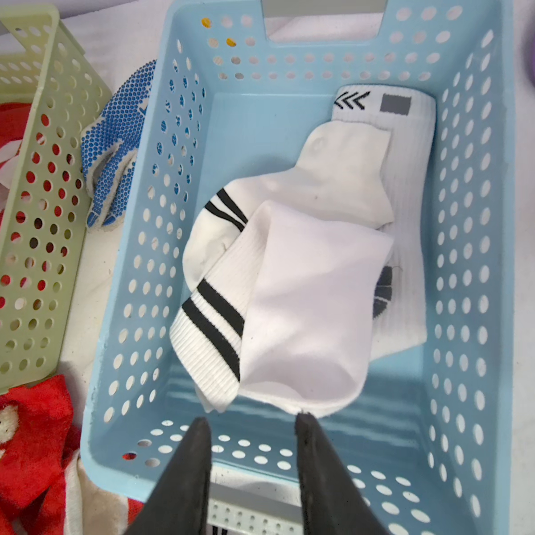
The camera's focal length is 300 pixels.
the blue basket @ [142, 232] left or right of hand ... left
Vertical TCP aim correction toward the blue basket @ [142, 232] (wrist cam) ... up
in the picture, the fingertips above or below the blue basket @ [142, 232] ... below
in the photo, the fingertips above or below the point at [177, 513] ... above
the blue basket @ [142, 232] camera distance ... 0.20m
